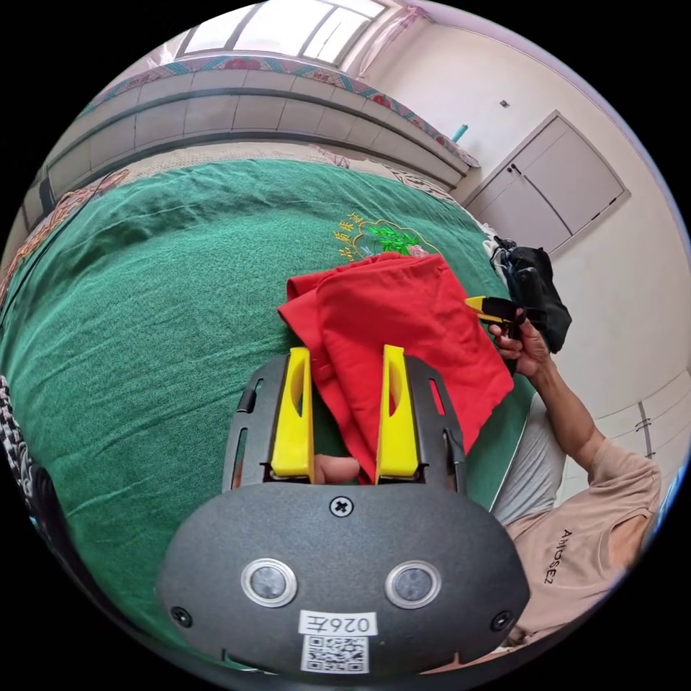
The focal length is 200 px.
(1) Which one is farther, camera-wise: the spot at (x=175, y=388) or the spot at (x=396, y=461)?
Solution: The spot at (x=175, y=388)
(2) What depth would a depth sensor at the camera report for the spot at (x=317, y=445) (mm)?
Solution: About 209 millimetres
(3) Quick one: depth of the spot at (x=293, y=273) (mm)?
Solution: About 286 millimetres
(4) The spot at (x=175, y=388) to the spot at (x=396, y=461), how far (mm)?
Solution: About 229 millimetres
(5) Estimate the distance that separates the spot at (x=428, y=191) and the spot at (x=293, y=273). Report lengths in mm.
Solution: About 1110 millimetres
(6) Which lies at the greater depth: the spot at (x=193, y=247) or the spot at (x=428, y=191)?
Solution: The spot at (x=428, y=191)
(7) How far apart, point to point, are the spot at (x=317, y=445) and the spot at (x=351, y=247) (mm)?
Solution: About 356 millimetres
